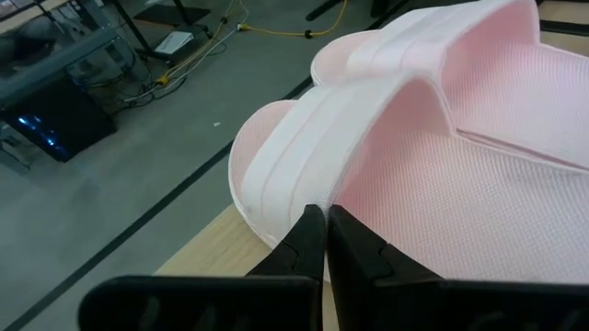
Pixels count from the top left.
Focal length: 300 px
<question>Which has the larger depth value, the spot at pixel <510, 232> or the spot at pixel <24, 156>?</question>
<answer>The spot at pixel <24, 156>.</answer>
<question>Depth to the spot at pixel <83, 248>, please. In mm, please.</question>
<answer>Approximately 1523 mm.</answer>
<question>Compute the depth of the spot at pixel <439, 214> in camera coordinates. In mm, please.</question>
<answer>Approximately 153 mm.</answer>
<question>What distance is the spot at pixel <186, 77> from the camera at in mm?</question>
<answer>Approximately 2420 mm.</answer>
